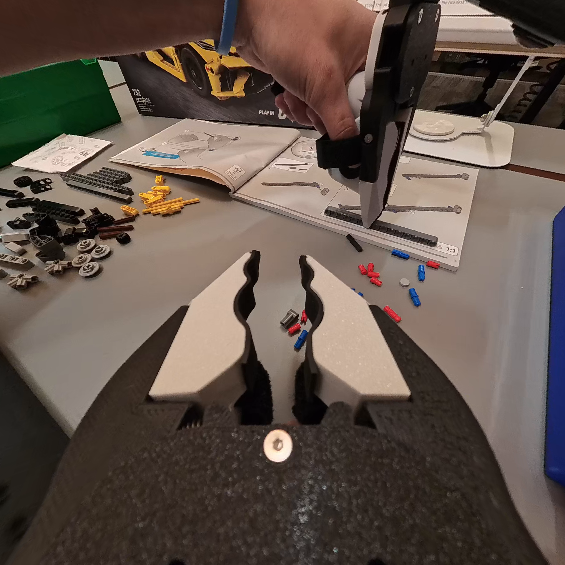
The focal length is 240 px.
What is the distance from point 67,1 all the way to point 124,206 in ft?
0.616

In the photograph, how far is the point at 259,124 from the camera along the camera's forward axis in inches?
17.88

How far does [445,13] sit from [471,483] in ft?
1.341

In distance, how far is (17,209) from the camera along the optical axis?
0.318 meters

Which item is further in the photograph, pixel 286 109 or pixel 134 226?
pixel 134 226

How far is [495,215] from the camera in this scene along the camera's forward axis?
0.268 m

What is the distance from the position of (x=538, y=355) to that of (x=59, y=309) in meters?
0.395

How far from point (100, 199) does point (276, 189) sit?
0.242 meters

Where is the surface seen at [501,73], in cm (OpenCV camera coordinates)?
(137.1, -130.9, 148.4)

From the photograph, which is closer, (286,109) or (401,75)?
(401,75)

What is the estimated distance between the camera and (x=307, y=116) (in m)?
0.215

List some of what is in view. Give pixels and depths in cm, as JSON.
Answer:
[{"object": "grey table", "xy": [183, 275], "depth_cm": 23.5}, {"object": "open booklet", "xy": [275, 171], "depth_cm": 34.0}, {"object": "small grey connector", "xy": [288, 318], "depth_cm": 19.4}, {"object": "box", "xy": [171, 100], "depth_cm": 46.8}, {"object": "folded sheet", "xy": [64, 153], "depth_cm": 39.2}]

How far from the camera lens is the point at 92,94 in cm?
43.9

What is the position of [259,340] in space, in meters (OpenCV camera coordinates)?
(-0.019, 0.047, 0.191)

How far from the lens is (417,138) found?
0.382 m

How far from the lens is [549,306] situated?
7.72 inches

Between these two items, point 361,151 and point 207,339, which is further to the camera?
point 361,151

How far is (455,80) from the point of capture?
8.058 ft
